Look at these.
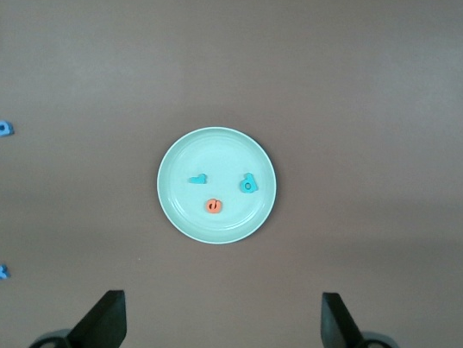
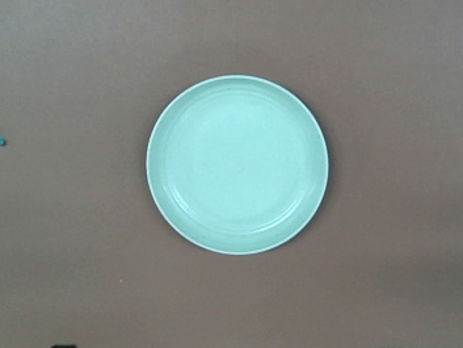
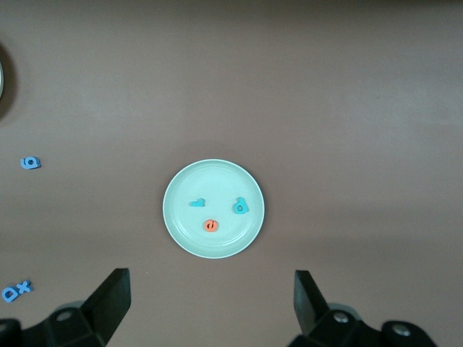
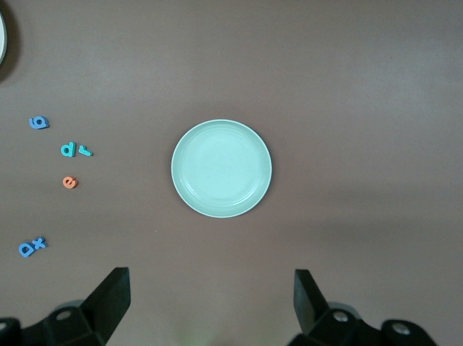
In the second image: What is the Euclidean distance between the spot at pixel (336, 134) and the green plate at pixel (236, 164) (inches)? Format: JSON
{"estimate_in": 4.6}
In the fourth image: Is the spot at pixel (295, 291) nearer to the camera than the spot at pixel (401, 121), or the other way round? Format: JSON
{"estimate": "spot at pixel (295, 291)"}
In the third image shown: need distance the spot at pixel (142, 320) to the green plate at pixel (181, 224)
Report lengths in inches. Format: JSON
{"estimate_in": 9.3}
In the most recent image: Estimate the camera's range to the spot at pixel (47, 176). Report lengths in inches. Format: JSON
{"estimate_in": 23.4}
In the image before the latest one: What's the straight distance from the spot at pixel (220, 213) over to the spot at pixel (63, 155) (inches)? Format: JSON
{"estimate_in": 13.5}
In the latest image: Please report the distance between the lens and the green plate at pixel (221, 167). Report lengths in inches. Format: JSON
{"estimate_in": 22.5}
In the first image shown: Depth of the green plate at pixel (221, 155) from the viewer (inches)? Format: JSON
{"estimate_in": 22.4}
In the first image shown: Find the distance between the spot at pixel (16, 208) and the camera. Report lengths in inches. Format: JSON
{"estimate_in": 24.5}
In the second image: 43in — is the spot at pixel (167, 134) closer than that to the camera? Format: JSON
{"estimate": true}
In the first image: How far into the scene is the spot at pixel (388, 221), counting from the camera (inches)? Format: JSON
{"estimate_in": 22.3}
